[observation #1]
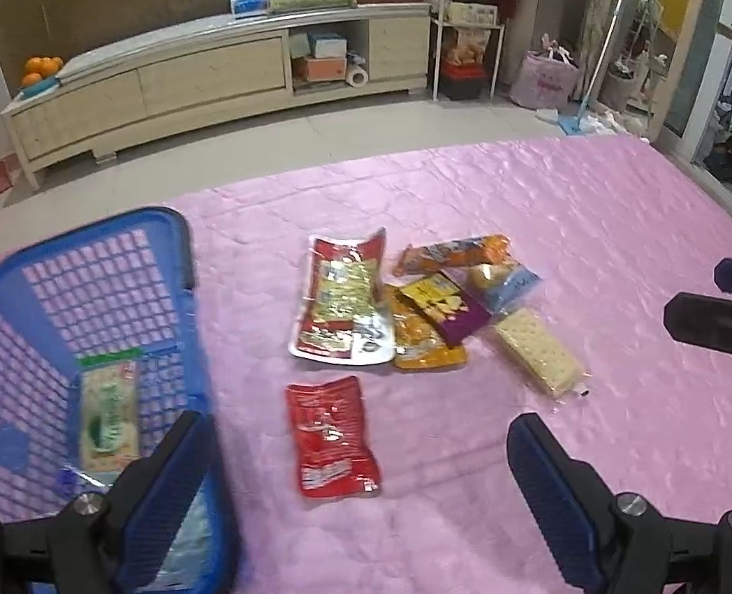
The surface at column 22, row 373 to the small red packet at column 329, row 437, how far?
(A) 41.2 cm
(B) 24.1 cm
(B)
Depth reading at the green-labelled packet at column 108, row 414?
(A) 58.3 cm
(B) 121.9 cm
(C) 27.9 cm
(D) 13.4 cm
(C)
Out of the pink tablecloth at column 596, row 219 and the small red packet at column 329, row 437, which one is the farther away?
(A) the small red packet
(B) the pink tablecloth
(B)
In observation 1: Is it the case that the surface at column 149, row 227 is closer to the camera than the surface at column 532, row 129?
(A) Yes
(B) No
(A)
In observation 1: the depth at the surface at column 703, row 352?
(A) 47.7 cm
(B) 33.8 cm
(B)
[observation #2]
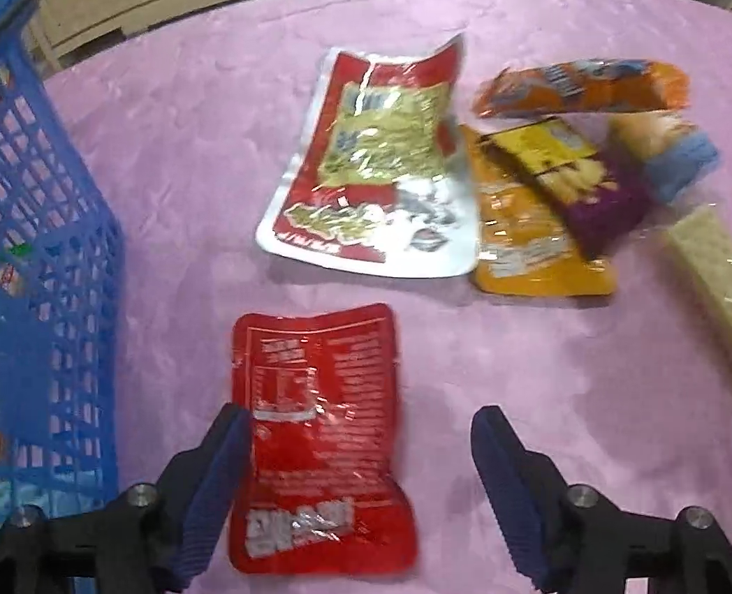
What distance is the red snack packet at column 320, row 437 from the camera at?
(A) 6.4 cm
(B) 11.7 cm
(B)
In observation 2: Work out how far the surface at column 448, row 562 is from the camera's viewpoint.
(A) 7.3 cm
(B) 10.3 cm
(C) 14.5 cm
(B)
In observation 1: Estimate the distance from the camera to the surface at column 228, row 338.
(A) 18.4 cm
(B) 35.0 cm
(B)
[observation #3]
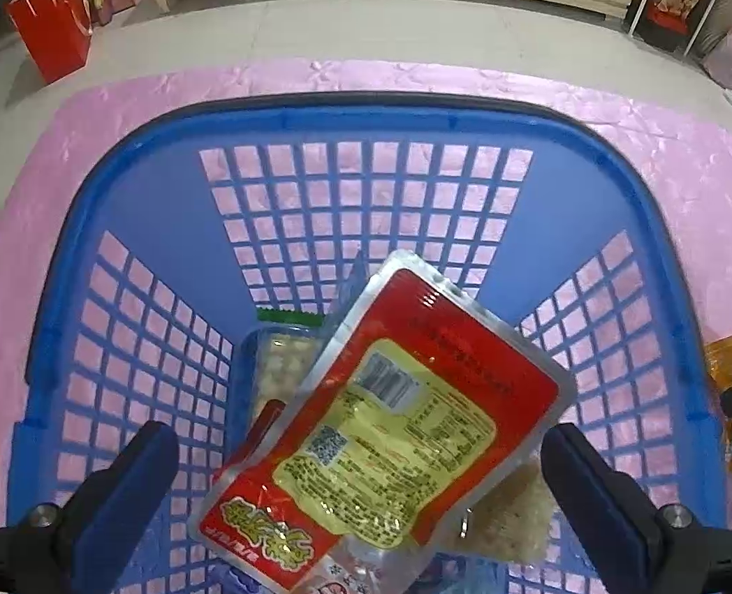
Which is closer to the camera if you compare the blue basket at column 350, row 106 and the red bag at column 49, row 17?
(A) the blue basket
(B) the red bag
(A)
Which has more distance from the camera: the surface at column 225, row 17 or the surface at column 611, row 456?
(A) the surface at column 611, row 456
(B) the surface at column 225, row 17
(B)
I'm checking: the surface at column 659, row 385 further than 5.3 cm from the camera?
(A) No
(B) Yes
(B)
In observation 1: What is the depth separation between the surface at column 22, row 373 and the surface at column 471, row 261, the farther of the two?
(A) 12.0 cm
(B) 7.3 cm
(A)
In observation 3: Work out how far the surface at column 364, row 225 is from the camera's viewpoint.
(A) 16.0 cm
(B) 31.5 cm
(A)
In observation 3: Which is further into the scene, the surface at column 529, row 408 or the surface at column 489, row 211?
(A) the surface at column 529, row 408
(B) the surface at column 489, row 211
(B)
